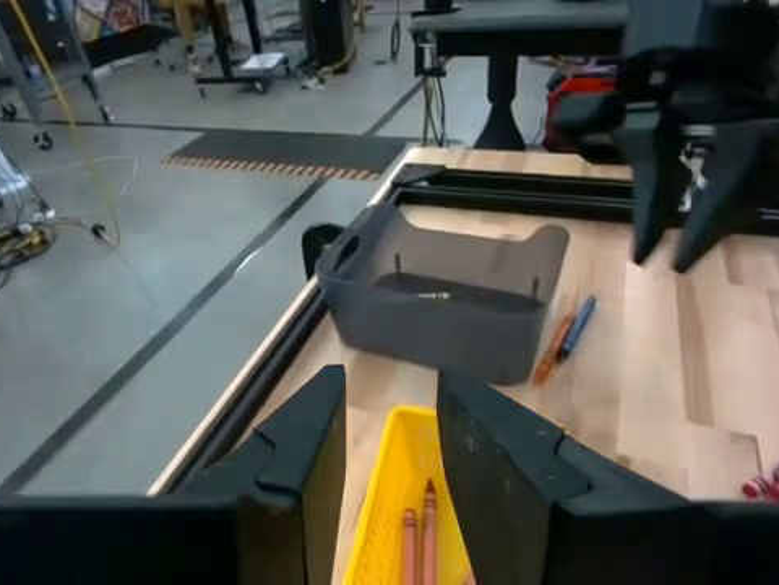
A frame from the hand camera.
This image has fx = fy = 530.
1. Which horizontal direction must the red crayon near x=757, y=486 itself travel to be centred in the picture?
Left.
2. Locate the yellow bin near x=408, y=465 first; is the red crayon near x=757, y=486 on its left or right side in the image?
Right.
